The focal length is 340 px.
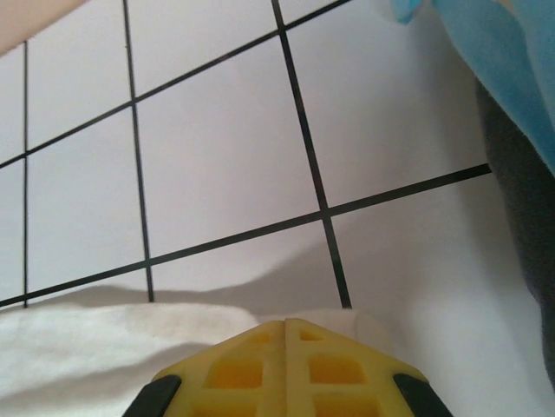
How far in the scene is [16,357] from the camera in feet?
0.685

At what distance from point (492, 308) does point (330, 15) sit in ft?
0.484

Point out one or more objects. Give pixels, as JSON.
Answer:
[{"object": "dark grey t-shirt", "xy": [520, 200]}]

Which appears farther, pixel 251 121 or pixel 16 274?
pixel 16 274

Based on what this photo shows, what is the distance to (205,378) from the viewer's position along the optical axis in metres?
0.063

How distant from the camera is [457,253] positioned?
128mm

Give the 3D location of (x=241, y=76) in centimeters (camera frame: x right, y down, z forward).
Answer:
(-1.9, -7.1, 18.1)

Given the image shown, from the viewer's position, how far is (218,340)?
0.523ft

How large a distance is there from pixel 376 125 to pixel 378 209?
0.037 m

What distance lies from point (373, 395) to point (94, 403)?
0.600ft

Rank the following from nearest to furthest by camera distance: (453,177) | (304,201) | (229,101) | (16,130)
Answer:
(453,177) → (304,201) → (229,101) → (16,130)

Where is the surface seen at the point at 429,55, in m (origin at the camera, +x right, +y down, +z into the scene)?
(0.065, -0.067, 0.145)

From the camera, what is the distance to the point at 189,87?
0.634 ft

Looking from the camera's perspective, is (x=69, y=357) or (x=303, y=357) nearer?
(x=303, y=357)

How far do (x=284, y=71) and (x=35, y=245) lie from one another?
0.627 ft

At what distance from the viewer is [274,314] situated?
152 millimetres

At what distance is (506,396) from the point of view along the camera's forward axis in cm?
11.6

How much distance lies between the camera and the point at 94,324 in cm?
19.0
